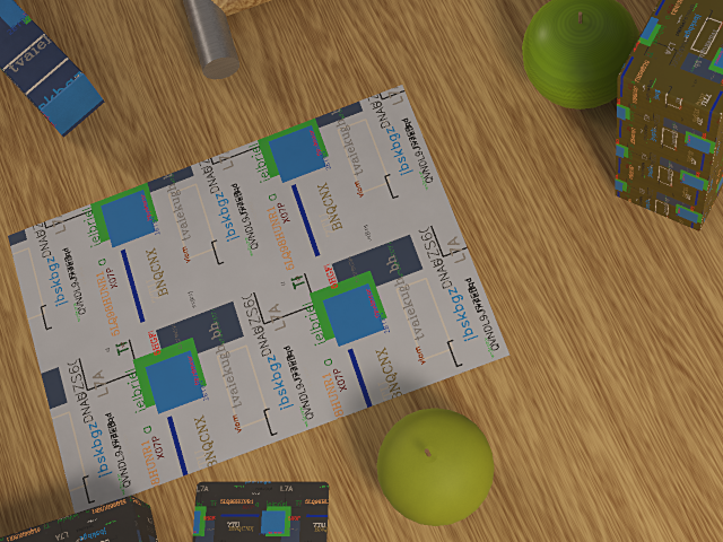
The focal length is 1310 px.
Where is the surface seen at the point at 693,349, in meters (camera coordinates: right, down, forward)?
(0.205, 0.048, 0.812)

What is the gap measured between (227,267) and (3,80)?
0.782ft

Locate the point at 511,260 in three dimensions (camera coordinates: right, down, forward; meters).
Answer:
(0.097, -0.007, 0.852)

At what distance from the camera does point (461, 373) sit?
2.728ft

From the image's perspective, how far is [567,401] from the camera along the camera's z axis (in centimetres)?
81.4

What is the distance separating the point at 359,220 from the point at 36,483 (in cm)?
27.4

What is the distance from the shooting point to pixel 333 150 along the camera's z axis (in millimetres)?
902

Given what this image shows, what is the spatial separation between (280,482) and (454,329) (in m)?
0.147

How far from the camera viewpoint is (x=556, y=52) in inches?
32.56

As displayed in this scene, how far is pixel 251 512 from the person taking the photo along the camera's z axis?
2.698 feet

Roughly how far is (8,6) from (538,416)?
475mm

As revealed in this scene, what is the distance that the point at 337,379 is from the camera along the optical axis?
84.4cm

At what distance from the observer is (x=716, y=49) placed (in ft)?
2.303

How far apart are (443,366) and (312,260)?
11.6 centimetres

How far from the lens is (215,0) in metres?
0.934

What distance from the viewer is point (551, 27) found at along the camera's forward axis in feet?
2.725

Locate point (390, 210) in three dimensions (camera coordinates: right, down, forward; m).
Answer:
(0.019, -0.040, 0.879)

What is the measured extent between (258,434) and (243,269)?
4.51 inches
